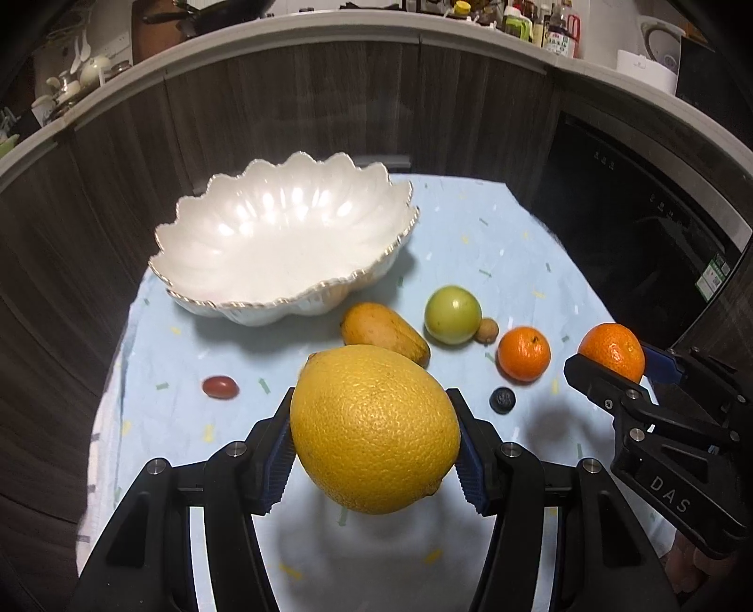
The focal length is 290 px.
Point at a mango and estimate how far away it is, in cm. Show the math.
Location: (384, 332)
Edge pixels: (343, 318), (427, 343)
Size in the image = sqrt((427 - 343)^2 + (343 - 318)^2) = 88 px
Actual size ≈ 6.9 cm
Distance from the camera = focal length * actual size / size in the image = 290 * 6.9 / 88 = 22.7 cm
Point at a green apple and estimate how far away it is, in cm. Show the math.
Location: (453, 314)
Edge pixels: (438, 341), (467, 290)
Size in the image = sqrt((467 - 438)^2 + (341 - 290)^2) = 59 px
Actual size ≈ 4.8 cm
Distance from the camera = focal length * actual size / size in the image = 290 * 4.8 / 59 = 23.6 cm
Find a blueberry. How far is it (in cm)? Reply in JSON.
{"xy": [502, 400], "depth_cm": 20.1}
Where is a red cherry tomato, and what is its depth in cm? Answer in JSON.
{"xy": [220, 387], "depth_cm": 20.0}
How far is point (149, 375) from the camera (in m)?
0.208
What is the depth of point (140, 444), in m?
0.167
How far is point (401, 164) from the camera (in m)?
0.665
